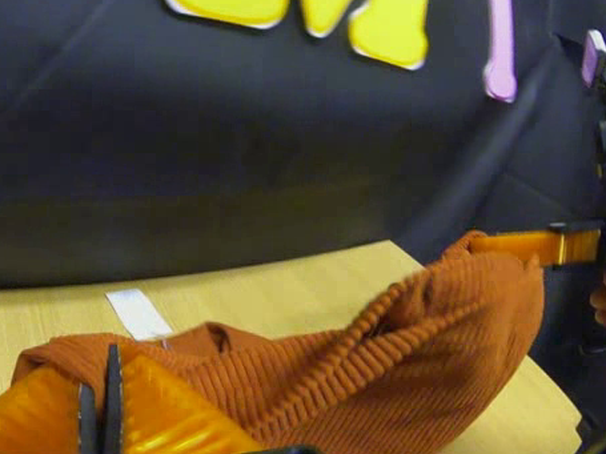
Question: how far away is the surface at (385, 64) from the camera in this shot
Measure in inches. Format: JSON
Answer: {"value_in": 18.4}

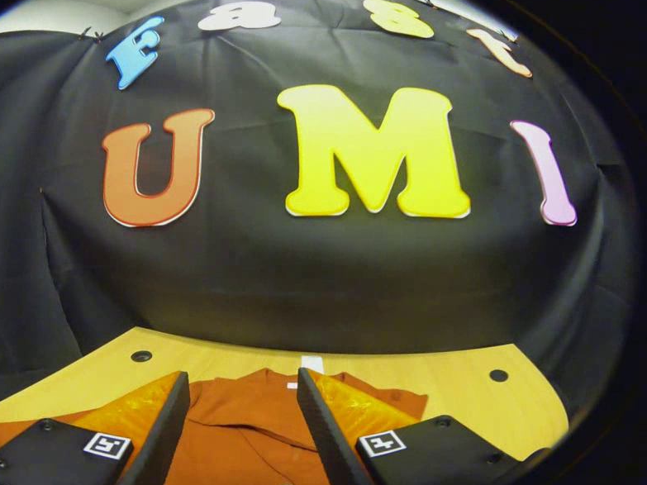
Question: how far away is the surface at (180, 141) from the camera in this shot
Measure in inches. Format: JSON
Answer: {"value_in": 18.8}

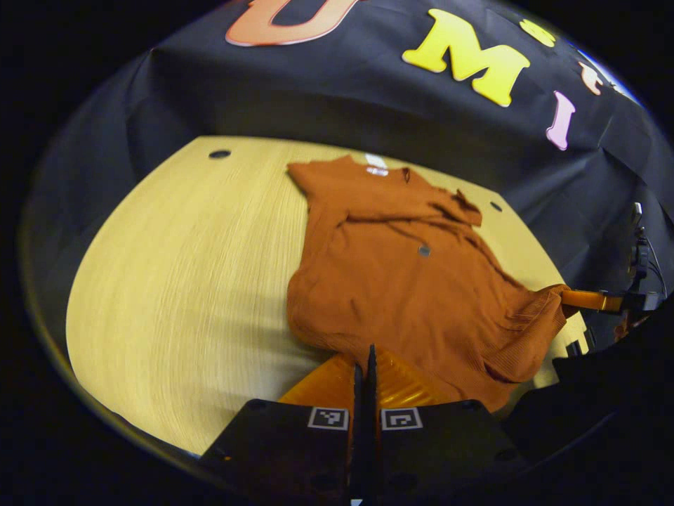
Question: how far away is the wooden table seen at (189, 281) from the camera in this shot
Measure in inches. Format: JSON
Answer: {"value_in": 9.5}

